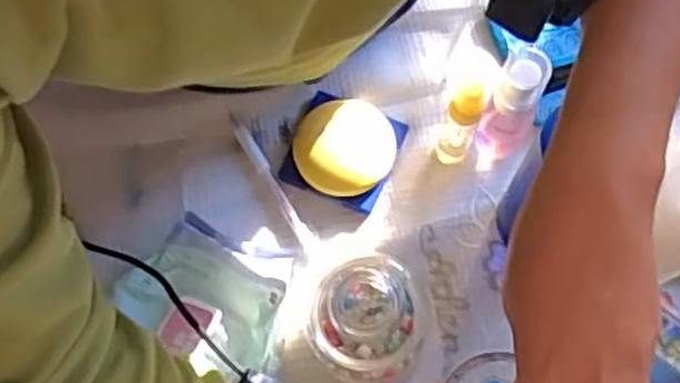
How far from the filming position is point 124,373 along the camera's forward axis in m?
0.416

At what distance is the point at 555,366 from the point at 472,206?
0.300m

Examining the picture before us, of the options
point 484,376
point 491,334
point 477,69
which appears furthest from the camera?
point 477,69

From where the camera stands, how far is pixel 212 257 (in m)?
0.600

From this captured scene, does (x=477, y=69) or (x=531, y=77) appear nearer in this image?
(x=531, y=77)

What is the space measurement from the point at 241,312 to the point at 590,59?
0.337 metres

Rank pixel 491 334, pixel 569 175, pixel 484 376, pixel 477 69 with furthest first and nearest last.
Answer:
pixel 477 69
pixel 491 334
pixel 484 376
pixel 569 175

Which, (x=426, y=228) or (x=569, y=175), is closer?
(x=569, y=175)

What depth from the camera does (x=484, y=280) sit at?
618 millimetres

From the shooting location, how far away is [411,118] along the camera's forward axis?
2.150 ft

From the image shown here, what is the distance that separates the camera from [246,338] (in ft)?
1.950

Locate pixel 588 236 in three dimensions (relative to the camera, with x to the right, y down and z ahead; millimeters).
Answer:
(104, 19, 335)

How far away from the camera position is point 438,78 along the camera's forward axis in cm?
66.8

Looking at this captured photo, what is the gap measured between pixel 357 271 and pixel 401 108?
0.578 ft

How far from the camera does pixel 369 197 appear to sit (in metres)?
0.630

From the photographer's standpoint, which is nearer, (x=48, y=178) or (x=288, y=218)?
(x=48, y=178)

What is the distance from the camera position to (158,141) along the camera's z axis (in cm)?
66.4

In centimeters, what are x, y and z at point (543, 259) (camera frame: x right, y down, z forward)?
(8.8, 2.9, 34.6)

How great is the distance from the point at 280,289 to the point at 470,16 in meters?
0.286

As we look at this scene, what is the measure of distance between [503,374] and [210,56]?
308 mm

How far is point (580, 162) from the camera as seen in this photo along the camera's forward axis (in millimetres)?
337

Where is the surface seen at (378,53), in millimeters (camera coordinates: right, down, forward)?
(32, -115, 673)

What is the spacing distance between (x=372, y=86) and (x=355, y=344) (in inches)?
8.53
